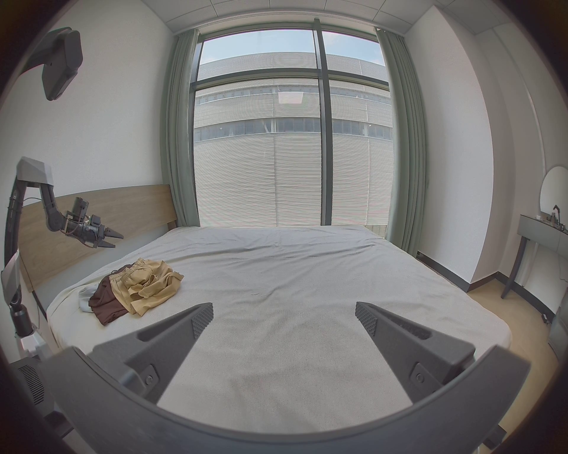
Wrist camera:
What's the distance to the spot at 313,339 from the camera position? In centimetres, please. 34.9
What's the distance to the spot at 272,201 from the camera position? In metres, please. 1.590
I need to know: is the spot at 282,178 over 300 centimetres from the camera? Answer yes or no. no
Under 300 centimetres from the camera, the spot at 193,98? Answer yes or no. yes
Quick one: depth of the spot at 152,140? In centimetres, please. 112.5
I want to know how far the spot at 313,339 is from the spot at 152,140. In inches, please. 78.5
